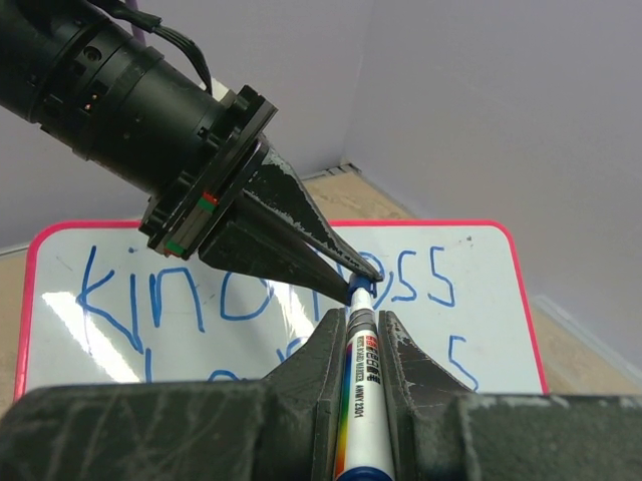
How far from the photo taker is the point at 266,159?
0.185m

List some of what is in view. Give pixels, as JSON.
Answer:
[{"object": "marker", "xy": [363, 401]}]

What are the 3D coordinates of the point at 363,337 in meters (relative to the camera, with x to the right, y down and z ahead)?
(0.011, 0.025, 0.112)

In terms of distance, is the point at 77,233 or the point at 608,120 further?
the point at 608,120

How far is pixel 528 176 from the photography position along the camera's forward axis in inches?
23.90

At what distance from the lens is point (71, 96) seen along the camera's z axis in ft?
0.597

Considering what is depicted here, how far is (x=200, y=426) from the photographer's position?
34mm

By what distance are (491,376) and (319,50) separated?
23.40 inches

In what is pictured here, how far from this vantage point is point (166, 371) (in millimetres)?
322

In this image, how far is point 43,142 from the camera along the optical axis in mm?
580

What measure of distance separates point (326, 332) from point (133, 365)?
0.811 feet

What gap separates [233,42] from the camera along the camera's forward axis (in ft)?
2.123

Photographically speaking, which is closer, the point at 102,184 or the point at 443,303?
the point at 443,303

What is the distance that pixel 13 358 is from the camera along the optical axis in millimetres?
461

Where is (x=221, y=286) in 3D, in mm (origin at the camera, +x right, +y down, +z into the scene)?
(-76, 36, 350)

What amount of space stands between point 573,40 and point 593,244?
0.266 m

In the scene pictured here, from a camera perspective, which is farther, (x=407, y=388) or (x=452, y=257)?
(x=452, y=257)

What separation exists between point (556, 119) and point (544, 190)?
0.100 meters
